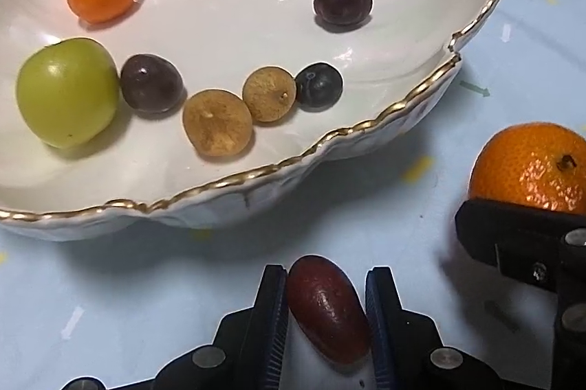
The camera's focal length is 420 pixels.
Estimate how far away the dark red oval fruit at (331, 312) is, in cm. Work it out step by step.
Physical size ≈ 1.8 cm
Edges: (300, 329), (358, 299)
Size in pixels = √((358 − 300)² + (329 − 299)²) = 65 px
Depth = focal length × physical size / size in pixels = 420 × 1.8 / 65 = 11.6 cm
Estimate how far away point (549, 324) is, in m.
0.132
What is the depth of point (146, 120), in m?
0.179
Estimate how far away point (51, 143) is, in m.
0.152
